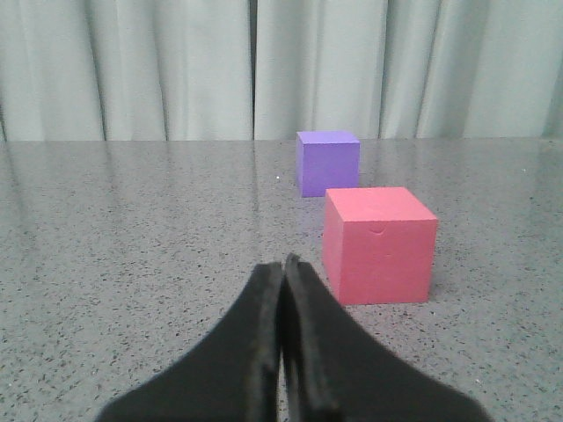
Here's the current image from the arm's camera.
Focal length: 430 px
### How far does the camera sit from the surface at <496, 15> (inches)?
About 27.1 inches from the camera.

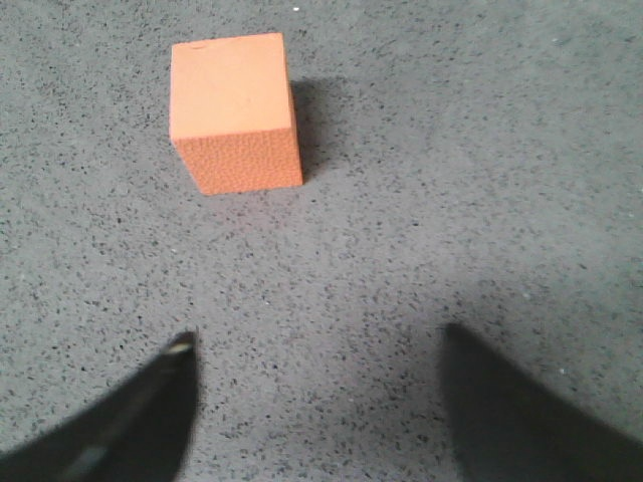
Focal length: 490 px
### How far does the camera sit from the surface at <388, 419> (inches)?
About 9.5 inches from the camera.

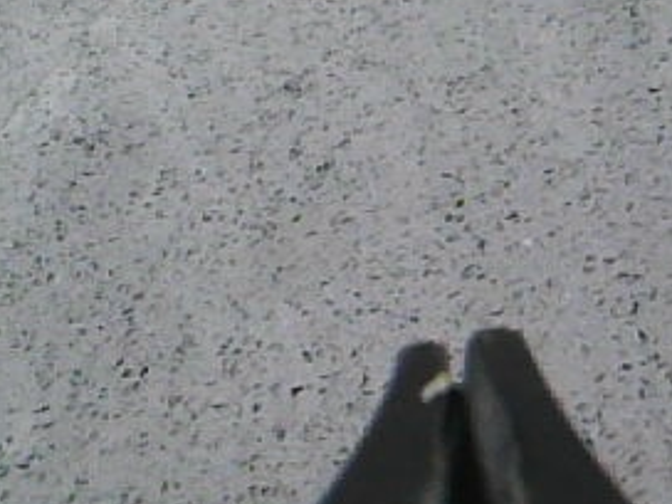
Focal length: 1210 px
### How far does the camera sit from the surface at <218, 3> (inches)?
About 15.3 inches from the camera.

